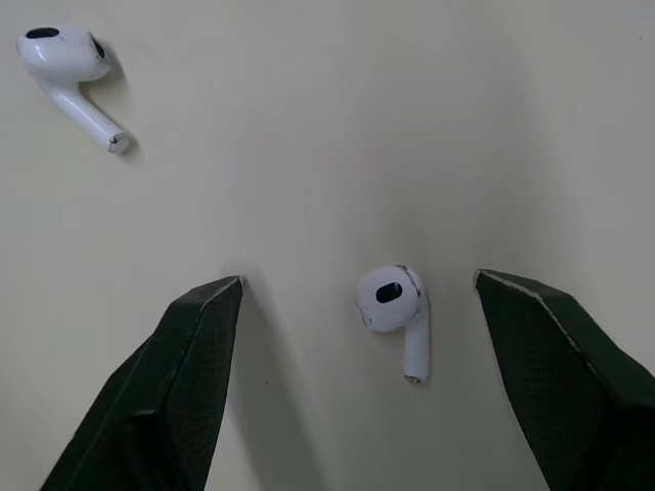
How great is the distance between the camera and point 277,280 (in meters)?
0.103

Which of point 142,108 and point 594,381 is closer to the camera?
point 594,381

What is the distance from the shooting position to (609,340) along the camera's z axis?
64mm

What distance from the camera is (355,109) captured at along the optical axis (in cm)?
10.2

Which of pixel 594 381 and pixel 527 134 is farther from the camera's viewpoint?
pixel 527 134

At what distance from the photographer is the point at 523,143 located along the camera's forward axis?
0.104 m

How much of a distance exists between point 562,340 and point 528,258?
0.043 meters

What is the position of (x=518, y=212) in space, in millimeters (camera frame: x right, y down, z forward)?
(49, -9, 104)

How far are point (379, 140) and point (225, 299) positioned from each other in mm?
55

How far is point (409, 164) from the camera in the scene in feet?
0.337

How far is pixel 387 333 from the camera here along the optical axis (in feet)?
0.339

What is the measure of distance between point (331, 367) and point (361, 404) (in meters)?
0.013

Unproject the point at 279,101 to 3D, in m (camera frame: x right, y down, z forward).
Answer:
(-0.013, -0.037, 0.102)

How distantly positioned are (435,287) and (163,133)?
8.1 centimetres

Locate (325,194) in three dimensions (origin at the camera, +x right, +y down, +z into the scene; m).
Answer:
(-0.001, -0.013, 0.103)

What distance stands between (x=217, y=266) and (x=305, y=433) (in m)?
0.050

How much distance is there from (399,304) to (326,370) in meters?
0.027

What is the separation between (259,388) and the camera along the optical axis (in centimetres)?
10.5

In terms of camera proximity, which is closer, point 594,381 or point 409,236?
point 594,381

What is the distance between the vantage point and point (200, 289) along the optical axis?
8.5 cm

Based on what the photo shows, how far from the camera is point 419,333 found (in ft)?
0.326
